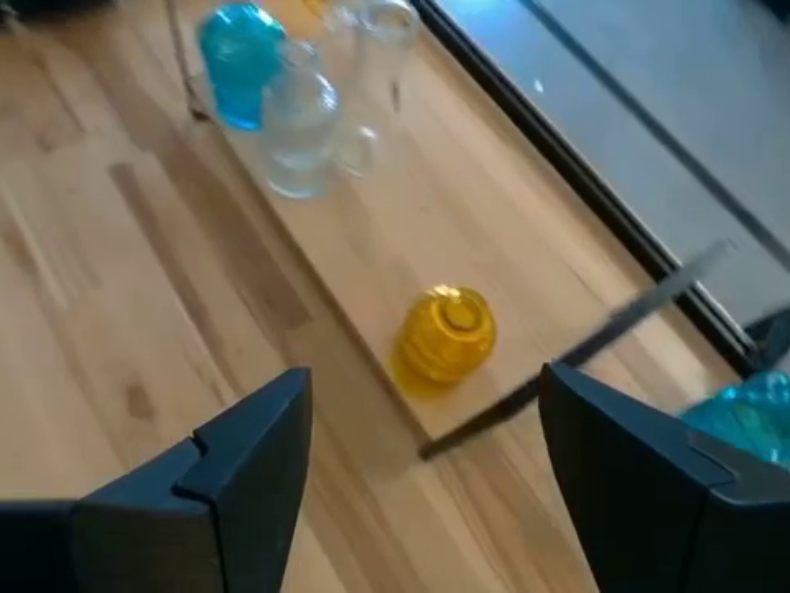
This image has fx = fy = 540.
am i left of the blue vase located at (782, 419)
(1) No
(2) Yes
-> 2
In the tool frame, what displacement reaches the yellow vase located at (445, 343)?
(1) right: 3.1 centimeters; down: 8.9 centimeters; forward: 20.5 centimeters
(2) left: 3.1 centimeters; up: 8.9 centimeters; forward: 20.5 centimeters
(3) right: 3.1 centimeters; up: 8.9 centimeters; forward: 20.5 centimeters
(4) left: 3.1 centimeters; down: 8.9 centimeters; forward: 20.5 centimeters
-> 1
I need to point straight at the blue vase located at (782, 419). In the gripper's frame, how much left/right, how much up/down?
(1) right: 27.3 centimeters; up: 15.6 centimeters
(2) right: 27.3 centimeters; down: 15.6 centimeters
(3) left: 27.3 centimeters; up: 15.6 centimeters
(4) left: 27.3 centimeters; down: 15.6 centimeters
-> 2
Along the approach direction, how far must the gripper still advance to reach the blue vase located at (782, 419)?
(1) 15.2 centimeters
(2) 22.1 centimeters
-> 2
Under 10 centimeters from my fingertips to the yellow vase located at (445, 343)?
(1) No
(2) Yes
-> 1
